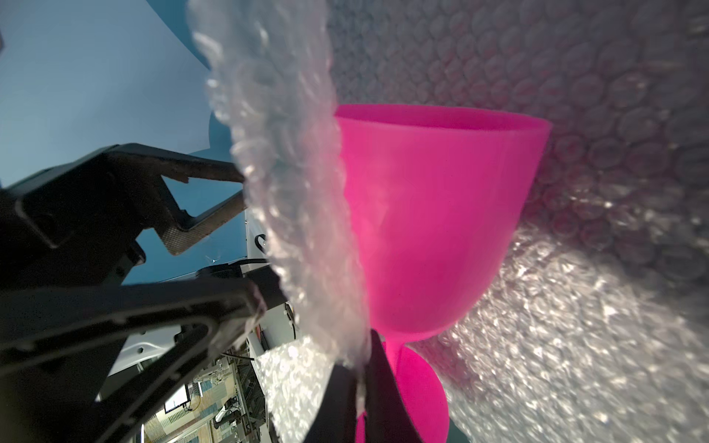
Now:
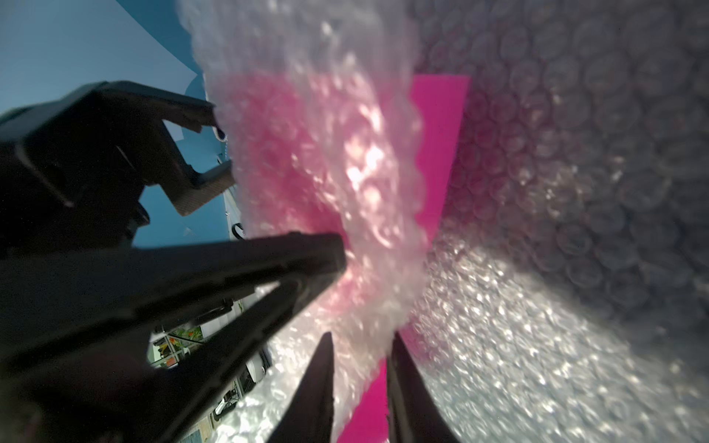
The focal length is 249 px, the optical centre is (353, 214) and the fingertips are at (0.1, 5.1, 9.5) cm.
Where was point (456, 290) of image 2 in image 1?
[521, 309]
